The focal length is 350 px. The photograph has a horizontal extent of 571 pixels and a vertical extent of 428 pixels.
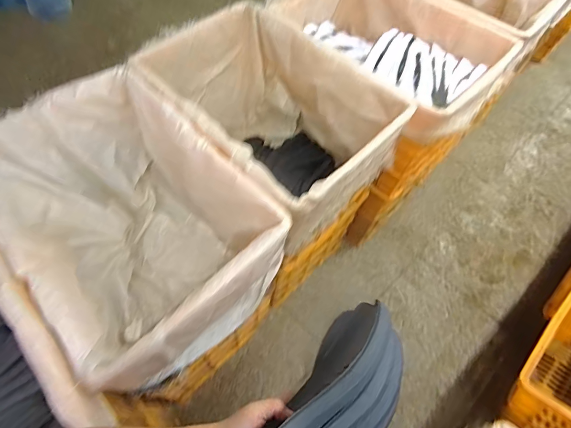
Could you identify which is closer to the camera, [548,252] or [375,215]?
[375,215]

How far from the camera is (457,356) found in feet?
4.69

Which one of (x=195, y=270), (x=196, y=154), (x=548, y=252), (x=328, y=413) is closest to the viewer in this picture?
(x=328, y=413)

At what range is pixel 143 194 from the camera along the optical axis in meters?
1.07

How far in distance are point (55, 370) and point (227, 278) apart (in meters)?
0.31

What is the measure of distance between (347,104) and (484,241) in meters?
1.09

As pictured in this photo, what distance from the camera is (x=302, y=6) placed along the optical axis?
124.0 cm

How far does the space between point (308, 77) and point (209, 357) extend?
92.0 centimetres

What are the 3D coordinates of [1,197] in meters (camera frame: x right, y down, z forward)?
(-0.602, -0.035, 0.698)

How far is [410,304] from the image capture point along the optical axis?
1524 mm

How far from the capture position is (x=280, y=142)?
126.7 centimetres

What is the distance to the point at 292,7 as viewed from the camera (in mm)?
1208

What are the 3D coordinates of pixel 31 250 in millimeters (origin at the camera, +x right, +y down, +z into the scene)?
(-470, 68, 612)

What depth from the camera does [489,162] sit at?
1959mm

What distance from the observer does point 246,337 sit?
4.210 ft

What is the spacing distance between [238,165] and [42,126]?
512 millimetres

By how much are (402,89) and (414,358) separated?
100.4cm

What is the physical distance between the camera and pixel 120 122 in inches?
38.48

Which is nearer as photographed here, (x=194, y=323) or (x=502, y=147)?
(x=194, y=323)

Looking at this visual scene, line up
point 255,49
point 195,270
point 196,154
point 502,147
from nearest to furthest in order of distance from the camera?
point 196,154
point 195,270
point 255,49
point 502,147

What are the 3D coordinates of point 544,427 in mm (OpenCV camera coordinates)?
(689, 575, 1000)

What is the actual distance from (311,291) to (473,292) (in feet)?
2.26

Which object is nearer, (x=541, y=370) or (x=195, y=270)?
(x=195, y=270)
